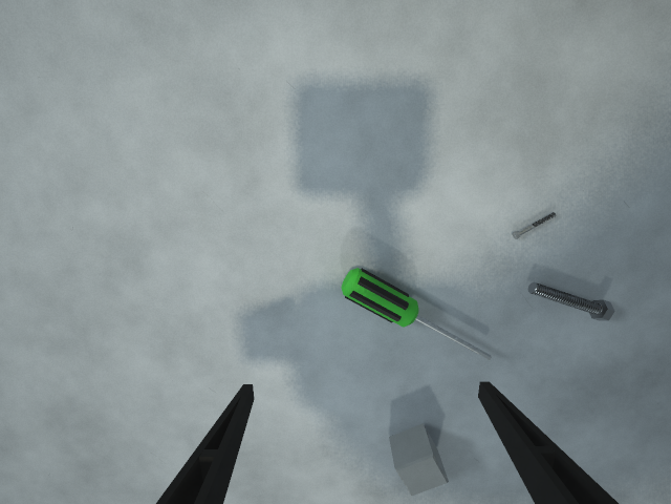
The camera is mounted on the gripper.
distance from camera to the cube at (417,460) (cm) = 22.6
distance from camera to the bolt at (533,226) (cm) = 20.3
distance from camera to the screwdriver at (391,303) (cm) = 20.1
